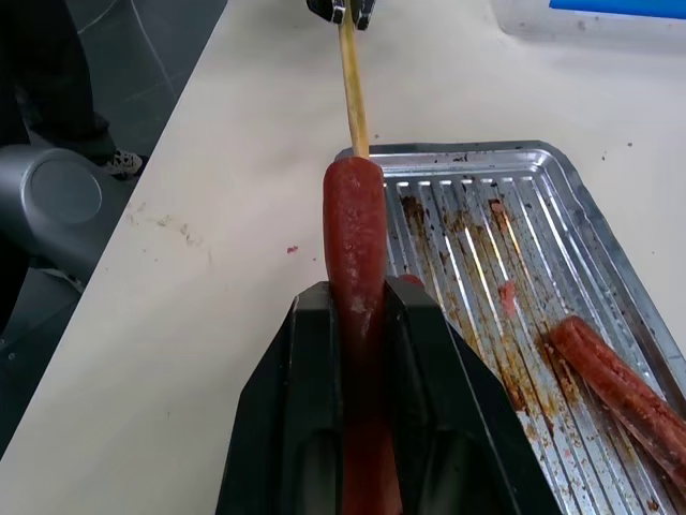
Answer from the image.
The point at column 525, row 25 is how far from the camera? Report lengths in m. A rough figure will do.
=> about 0.34 m
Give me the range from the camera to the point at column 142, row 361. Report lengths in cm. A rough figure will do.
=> about 17 cm
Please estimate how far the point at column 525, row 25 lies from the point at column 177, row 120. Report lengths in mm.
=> about 286 mm
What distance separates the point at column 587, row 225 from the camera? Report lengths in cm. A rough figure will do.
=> about 22 cm
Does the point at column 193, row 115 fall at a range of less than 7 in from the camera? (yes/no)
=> no
